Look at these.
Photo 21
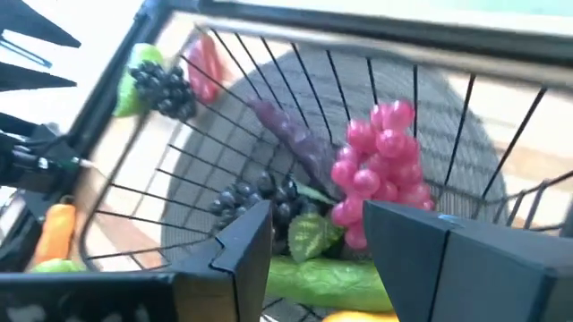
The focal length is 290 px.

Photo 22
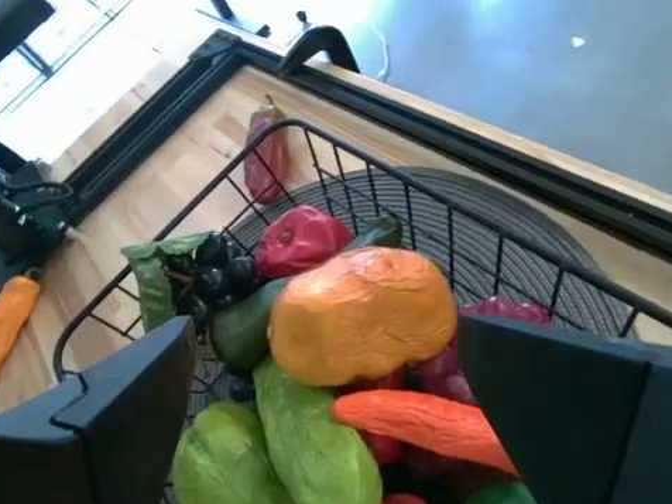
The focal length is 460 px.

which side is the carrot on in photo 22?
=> Right.
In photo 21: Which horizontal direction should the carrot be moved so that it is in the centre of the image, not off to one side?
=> Right.
